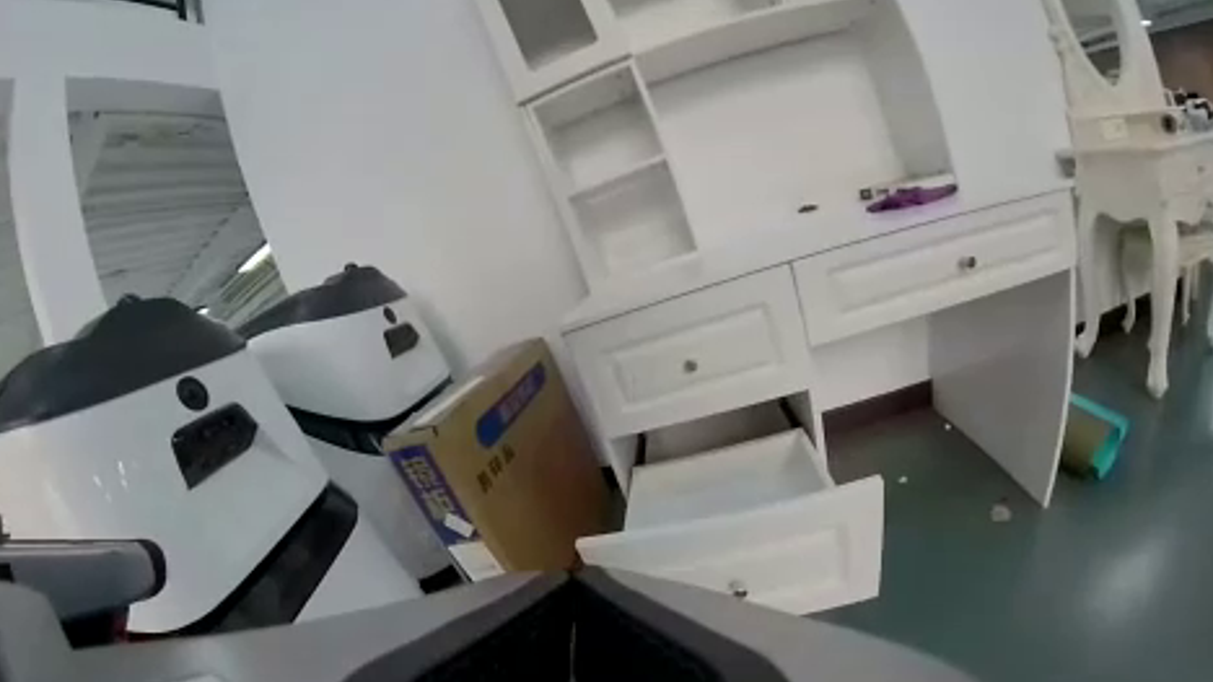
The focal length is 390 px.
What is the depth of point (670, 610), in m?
0.076
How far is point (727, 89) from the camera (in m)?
0.930
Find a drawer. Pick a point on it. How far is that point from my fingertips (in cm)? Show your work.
Where the fingertips would meet: pixel (561, 562), depth ~ 10.7 cm
Drawer: pixel (714, 348), depth ~ 61.7 cm
Ahead = object depth - fingertip depth = 61.7 - 10.7 = 51.0 cm
Right of the fingertips ~ 21.6 cm
Down from the fingertips ~ -10.1 cm
Straight-line distance = sqrt(ahead**2 + right**2 + down**2) = sqrt(51.0**2 + 21.6**2 + (-10.1)**2) = 56.3 cm
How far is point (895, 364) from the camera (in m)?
1.096
